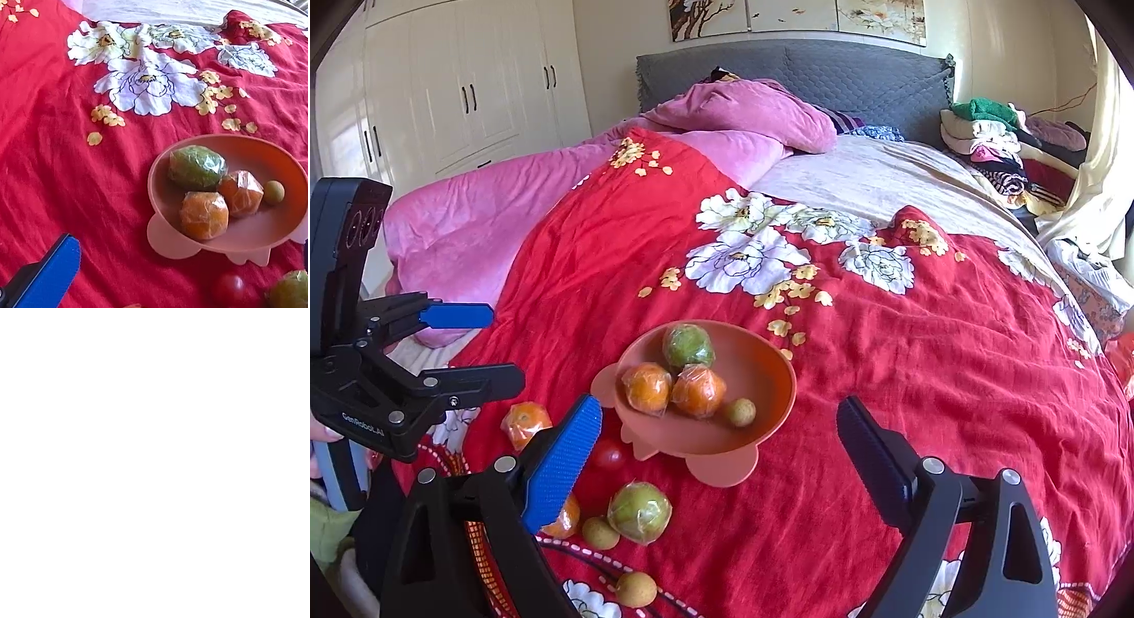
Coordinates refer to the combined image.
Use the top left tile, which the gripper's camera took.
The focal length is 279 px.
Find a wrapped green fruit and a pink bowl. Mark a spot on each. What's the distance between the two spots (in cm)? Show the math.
Wrapped green fruit: at (198, 167), depth: about 24.9 cm
Pink bowl: at (290, 171), depth: about 28.0 cm
Offset in the image plane: about 9.9 cm
Depth offset = 28.0 - 24.9 = 3.1 cm
Total distance = sqrt(offset in the image plane^2 + depth offset^2) = sqrt(9.9^2 + 3.1^2) = 10.4 cm
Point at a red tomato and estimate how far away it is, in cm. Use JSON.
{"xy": [229, 289], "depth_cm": 19.7}
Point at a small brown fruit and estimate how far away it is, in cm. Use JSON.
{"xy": [273, 193], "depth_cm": 26.3}
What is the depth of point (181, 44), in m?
0.448
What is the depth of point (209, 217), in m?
0.220
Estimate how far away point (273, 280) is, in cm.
21.7
